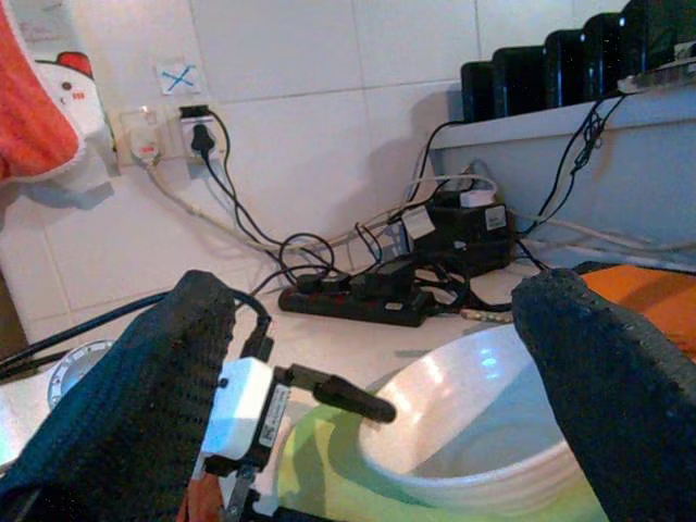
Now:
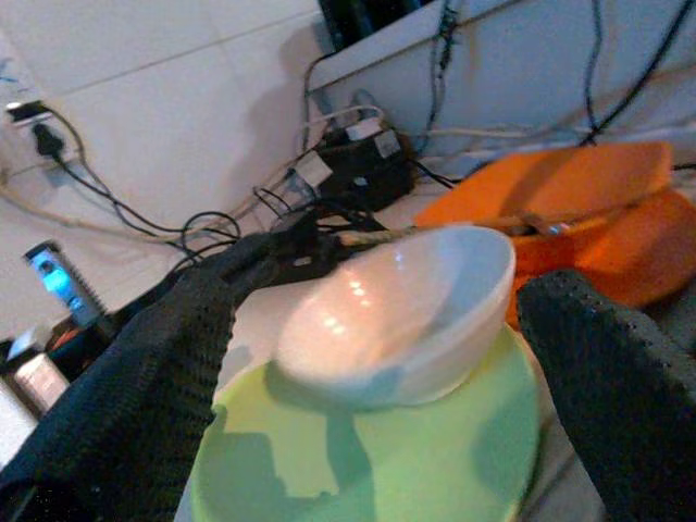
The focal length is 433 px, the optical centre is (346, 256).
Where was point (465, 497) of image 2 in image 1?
out of view
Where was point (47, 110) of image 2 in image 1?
[211, 114]
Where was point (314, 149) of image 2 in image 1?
[424, 204]
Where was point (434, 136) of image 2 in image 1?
[544, 223]
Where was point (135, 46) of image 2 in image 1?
[293, 76]
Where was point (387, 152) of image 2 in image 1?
[493, 225]
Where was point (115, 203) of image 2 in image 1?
[236, 205]
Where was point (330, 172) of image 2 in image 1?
[432, 229]
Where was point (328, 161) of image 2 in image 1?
[434, 219]
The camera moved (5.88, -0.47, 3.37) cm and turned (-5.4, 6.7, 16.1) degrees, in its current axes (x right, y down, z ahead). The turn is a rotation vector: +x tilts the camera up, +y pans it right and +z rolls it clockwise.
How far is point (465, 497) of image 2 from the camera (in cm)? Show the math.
Match in image 1: out of view, so can't triangulate
Estimated depth ≈ 20.4 cm
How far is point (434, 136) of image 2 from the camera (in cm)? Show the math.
Match in image 1: (544, 223)
Lens distortion: small
With the camera's turn undone = (544, 223) rotated by (5.4, -6.7, -16.1) degrees = (467, 139)
Parallax in x = 467 − 434 = 33 px
Pixels from centre = 467 − 346 = 121 px
Depth = (focal length × move right − pixels from centre × move ahead) ÷ parallax = (433 × 5.88 − 121 × 3.37) ÷ 33 = (2546.04 − 407.77) ÷ 33 = 2138.27 ÷ 33 = 64.8 cm
